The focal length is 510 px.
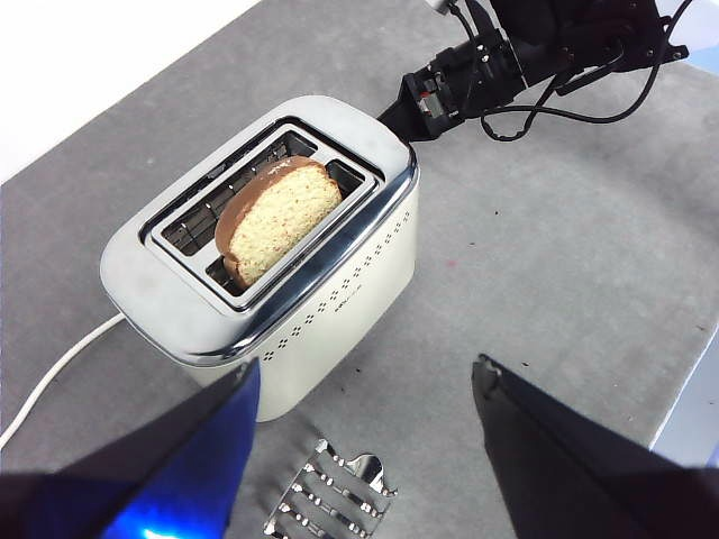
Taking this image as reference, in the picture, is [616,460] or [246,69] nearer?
[616,460]

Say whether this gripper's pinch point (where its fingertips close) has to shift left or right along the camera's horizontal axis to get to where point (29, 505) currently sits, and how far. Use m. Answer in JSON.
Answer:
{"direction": "left", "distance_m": 0.035}

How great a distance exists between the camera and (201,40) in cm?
79.4

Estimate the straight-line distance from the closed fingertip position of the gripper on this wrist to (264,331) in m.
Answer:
0.234

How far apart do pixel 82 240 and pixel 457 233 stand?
452 mm

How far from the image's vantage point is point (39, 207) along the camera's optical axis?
64.9 centimetres

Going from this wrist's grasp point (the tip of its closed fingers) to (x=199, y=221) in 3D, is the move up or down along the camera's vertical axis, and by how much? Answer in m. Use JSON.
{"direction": "up", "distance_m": 0.066}

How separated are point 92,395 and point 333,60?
54.8 cm

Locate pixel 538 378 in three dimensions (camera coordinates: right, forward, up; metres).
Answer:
(0.168, 0.503, -0.107)

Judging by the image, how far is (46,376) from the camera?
532mm

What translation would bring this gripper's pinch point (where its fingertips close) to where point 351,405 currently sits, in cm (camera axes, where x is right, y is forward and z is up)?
(-1.7, 36.7, -10.6)

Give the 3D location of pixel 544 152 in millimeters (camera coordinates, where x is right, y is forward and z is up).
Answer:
(225, 654, 151)

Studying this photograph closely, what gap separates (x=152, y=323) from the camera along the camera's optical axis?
358mm

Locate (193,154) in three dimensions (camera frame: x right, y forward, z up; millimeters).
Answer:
(-230, 677, 153)

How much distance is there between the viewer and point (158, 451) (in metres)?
0.084

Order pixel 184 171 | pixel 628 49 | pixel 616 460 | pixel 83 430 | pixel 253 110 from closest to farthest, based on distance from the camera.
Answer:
1. pixel 616 460
2. pixel 628 49
3. pixel 83 430
4. pixel 184 171
5. pixel 253 110

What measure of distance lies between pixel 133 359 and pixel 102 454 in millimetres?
503

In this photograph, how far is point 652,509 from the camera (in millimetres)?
65

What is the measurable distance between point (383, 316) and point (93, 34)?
519 mm

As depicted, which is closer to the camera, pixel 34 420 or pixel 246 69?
pixel 34 420

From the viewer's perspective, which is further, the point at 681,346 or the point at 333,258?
the point at 681,346

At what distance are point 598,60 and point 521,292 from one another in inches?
9.27

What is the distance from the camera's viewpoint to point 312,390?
50.9 centimetres

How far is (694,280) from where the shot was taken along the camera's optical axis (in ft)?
1.794

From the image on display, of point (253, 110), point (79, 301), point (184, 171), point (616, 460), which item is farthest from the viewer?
point (253, 110)

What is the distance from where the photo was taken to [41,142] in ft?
2.219

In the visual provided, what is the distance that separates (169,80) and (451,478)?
26.04 inches
